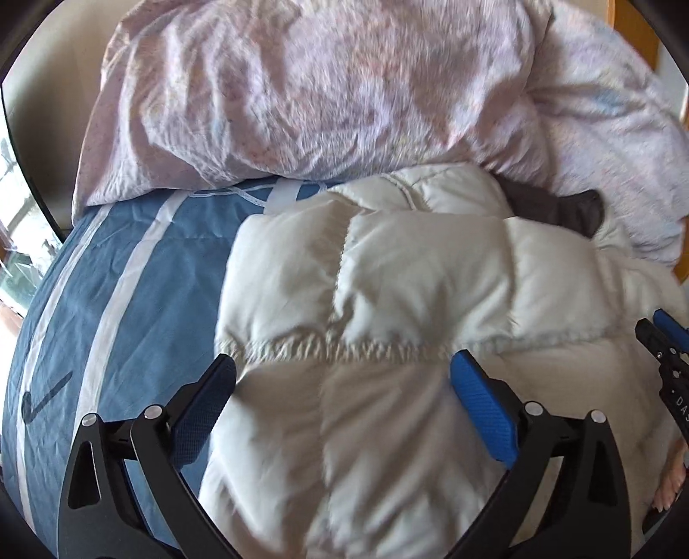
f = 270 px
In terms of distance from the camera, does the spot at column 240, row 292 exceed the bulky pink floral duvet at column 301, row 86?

no

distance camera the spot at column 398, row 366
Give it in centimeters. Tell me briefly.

Approximately 10.9 cm.

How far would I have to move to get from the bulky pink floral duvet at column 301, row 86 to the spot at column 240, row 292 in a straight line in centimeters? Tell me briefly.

Estimated: 16.8 cm.

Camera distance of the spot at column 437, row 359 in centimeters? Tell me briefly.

Somewhere near 11.1 cm.

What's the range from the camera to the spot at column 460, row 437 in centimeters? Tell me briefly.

It's 8.4 cm away.

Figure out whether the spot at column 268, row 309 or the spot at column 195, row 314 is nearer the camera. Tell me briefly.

That's the spot at column 268, row 309.

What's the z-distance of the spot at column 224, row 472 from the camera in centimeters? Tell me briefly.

8.4 cm from the camera.

